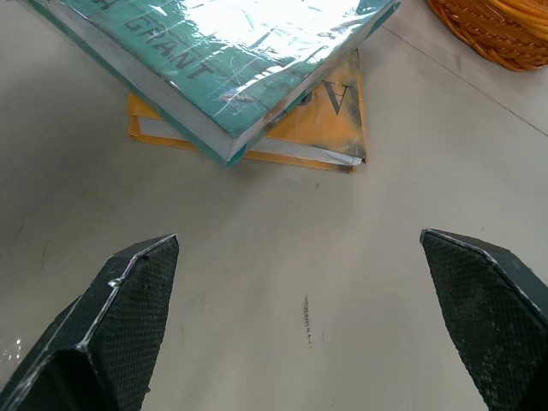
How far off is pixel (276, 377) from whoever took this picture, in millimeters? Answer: Approximately 162 mm.
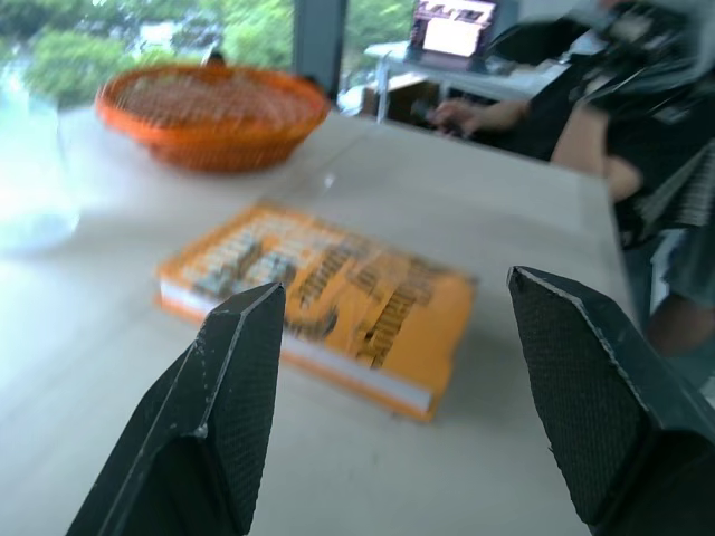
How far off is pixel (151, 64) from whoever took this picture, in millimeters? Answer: Approximately 510 mm.
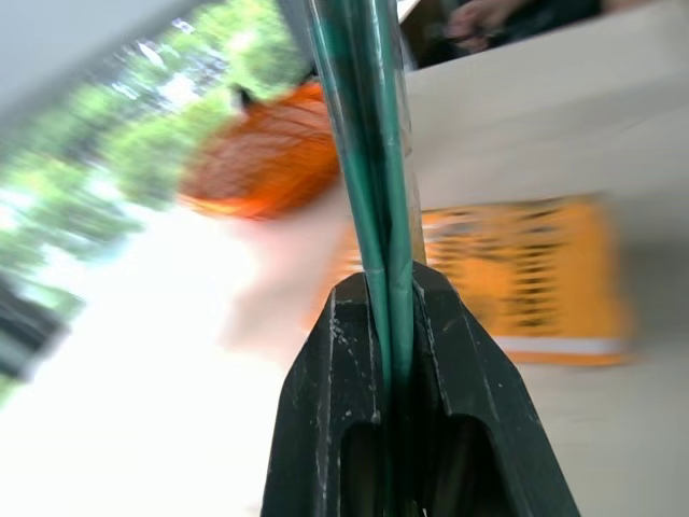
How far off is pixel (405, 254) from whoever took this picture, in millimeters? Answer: Approximately 66 mm.
